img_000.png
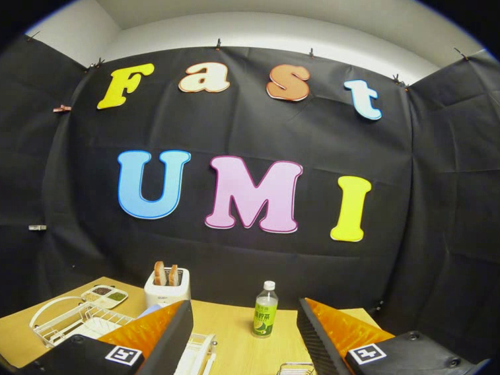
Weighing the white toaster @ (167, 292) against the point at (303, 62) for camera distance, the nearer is the white toaster @ (167, 292).
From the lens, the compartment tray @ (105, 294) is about 21.6 inches away.
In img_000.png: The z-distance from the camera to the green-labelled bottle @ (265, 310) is 18.5 inches.
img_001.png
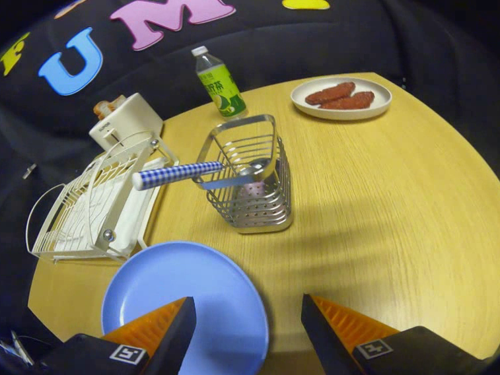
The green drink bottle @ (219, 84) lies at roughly 15.3 inches from the camera.
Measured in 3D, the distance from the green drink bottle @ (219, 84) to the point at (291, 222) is 13.6 inches.
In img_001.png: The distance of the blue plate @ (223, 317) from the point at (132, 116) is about 19.9 inches.
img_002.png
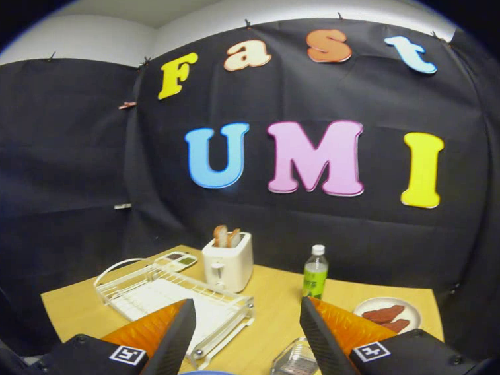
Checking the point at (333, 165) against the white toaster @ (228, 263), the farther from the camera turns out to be the point at (333, 165).
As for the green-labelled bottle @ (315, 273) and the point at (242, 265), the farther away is the point at (242, 265).
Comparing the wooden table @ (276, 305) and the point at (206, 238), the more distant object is the point at (206, 238).
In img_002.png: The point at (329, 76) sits 27.9 inches from the camera.
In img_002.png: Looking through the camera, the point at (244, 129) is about 33.7 inches away.
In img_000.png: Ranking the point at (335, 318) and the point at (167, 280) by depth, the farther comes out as the point at (167, 280).
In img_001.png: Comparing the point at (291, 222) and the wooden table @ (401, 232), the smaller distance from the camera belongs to the wooden table @ (401, 232).
